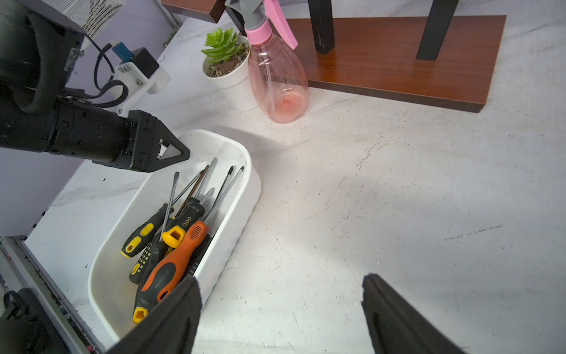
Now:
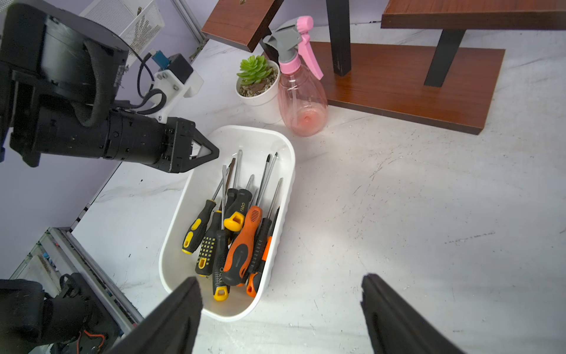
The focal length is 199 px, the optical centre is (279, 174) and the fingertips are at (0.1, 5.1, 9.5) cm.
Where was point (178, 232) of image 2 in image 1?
[122, 236]
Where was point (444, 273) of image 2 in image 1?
[445, 276]
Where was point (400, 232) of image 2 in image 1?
[392, 228]
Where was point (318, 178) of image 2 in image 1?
[299, 169]
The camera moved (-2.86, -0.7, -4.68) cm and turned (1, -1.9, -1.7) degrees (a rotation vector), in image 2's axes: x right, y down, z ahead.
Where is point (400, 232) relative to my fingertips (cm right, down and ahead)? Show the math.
Same point in image 1: (392, 228)
Lens distortion: small
Corrected for the turn = (392, 228) rotated by (-1, 1.9, 1.7) degrees = (400, 236)
Parallax in y = 236 - 232 = 4 px, too small to triangulate
Depth by eye: about 27.2 cm
Right of the camera: about 16.6 cm
Down from the camera: about 7.4 cm
From the fingertips = (right, down, depth) - fingertips = (16.6, 7.4, 27.2) - (0.1, 5.1, 9.5) = (16.5, 2.3, 17.7) cm
Is that point where the fingertips would close? no
